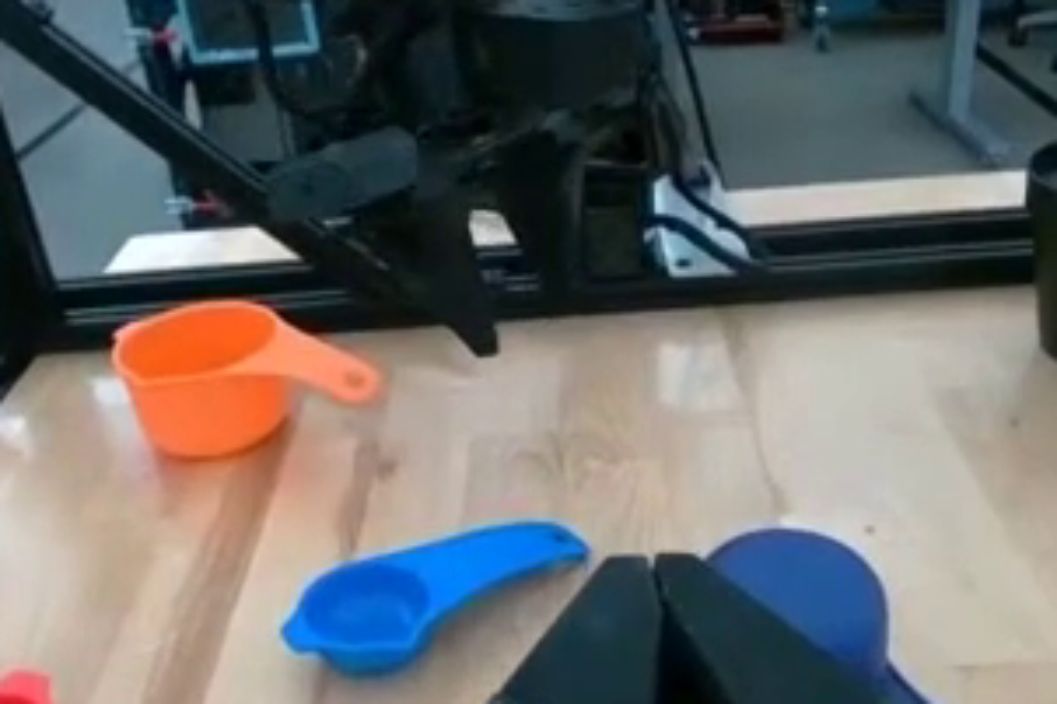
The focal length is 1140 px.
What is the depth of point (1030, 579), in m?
0.439
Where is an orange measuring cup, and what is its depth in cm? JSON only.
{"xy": [215, 359], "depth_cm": 57.9}
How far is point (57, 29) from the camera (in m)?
0.585
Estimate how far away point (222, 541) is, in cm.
50.4
